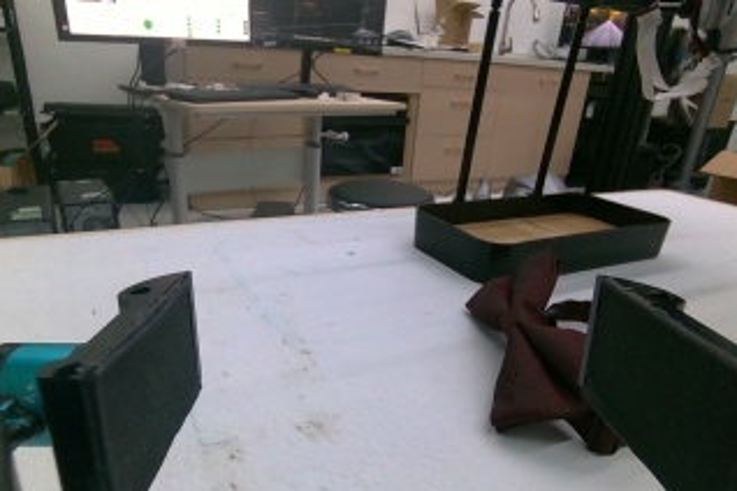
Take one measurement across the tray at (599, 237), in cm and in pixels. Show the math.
Actual size ≈ 20.1 cm
Edge pixels: (415, 246), (667, 226)
Size in pixels = √((667 - 415)² + (246 - 226)²) = 253 px
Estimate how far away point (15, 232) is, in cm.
126.2
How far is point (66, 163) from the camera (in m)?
2.406
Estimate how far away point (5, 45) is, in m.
2.495
